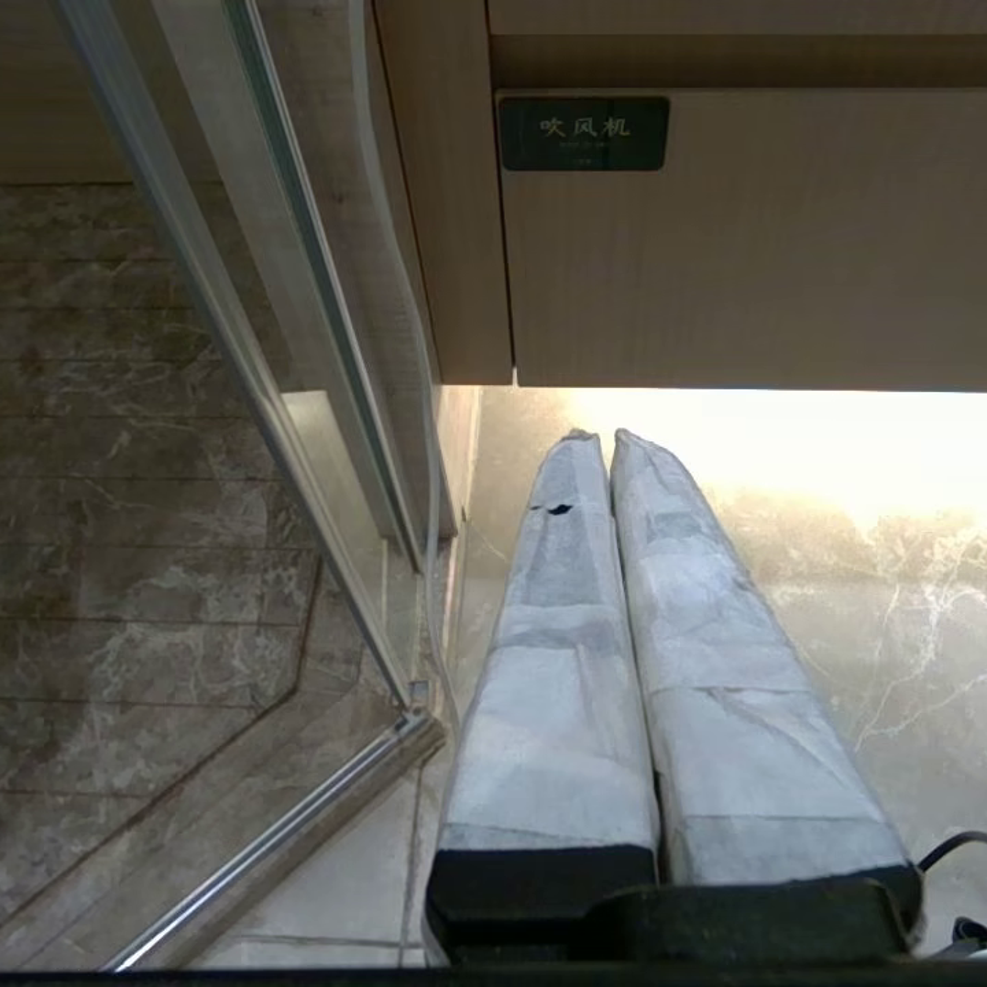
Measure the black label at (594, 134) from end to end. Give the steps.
Physical span ~ 9.5 cm
Opposite edges: (499, 134), (666, 134)
Apparent span = 666 - 499 = 167 px
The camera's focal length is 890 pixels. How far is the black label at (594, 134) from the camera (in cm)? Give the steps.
Distance from the camera = focal length * physical span / apparent span = 890 * 9.5 / 167 = 50.6 cm
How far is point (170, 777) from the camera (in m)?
0.71
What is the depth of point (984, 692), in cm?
74.9
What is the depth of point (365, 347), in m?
0.57
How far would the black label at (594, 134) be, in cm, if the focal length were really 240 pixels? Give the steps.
Distance from the camera = focal length * physical span / apparent span = 240 * 9.5 / 167 = 13.7 cm
